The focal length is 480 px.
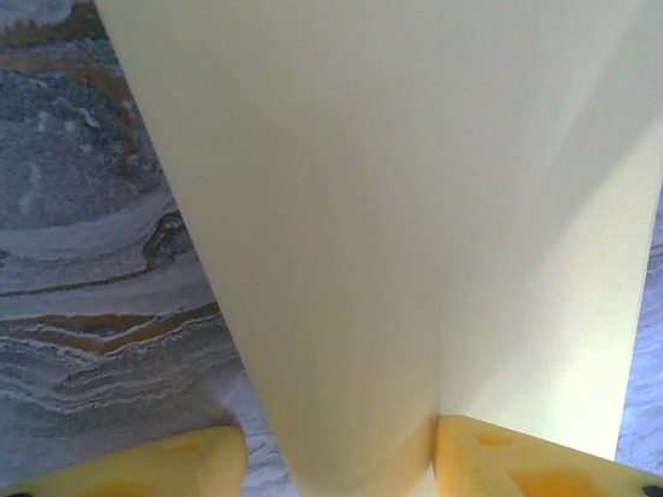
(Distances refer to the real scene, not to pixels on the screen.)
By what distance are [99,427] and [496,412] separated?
0.274ft

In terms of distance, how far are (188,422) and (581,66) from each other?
90 millimetres

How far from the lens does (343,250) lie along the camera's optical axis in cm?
7.8

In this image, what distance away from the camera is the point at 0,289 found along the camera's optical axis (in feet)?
0.207

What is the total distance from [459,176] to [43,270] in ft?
0.212

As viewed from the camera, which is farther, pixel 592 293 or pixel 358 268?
pixel 592 293

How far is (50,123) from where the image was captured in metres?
0.057

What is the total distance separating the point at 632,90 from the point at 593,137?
10mm

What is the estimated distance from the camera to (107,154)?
61mm

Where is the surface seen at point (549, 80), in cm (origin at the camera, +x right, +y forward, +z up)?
(3.5, 7.8, 2.7)

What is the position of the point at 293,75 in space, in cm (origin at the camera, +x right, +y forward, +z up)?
(-0.5, 6.4, 2.3)

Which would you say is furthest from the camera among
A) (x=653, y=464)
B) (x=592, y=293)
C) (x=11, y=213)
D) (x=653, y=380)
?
(x=653, y=464)

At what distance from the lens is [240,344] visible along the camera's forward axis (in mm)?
80

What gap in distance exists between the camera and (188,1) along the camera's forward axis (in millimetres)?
56

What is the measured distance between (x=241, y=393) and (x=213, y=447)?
0.034ft

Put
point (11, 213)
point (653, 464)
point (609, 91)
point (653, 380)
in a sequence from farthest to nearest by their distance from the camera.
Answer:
point (653, 464), point (653, 380), point (609, 91), point (11, 213)

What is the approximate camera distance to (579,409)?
12.3cm

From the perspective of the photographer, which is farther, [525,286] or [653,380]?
[653,380]

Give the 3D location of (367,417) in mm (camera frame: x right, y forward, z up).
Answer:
(7, 94, -34)

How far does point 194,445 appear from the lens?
0.252 ft

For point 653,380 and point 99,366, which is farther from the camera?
point 653,380

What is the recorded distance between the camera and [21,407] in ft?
0.233
